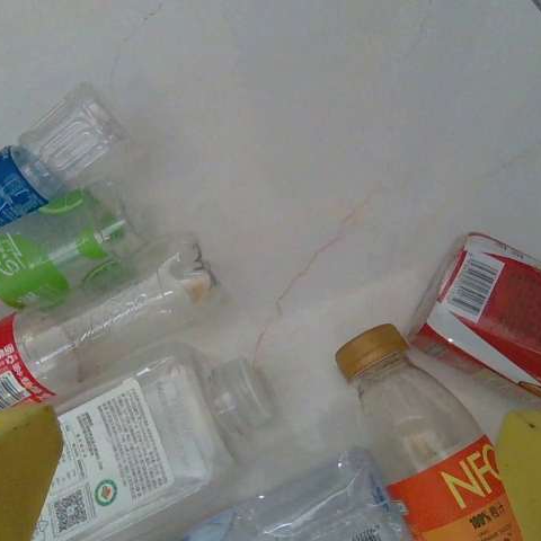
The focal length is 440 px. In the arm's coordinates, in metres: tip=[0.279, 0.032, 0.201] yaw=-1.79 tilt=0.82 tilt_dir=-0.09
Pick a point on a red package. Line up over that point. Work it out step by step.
Red package: pixel (533, 317)
Going straight down, the gripper lands at: (319, 428)
Offset right in the picture ≈ 0.108 m
Offset up in the picture ≈ 0.051 m
Picture right, in the arm's axes = (cos(yaw), sin(yaw)) = (cos(-1.79), sin(-1.79)) = (-0.217, -0.976)
Picture up, in the arm's axes = (-sin(yaw), cos(yaw)) = (0.976, -0.217)
Move = offset right × picture right + offset up × picture up = 0.108 × (-0.217, -0.976) + 0.051 × (0.976, -0.217) = (0.026, -0.116) m
Goal = tip + move = (0.279, 0.032) + (0.026, -0.116) = (0.305, -0.084) m
Length of the move = √(0.026² + (-0.116)²) = 0.119 m
Lined up before the move (within 0.02 m)? 0.119 ≥ 0.02, so no
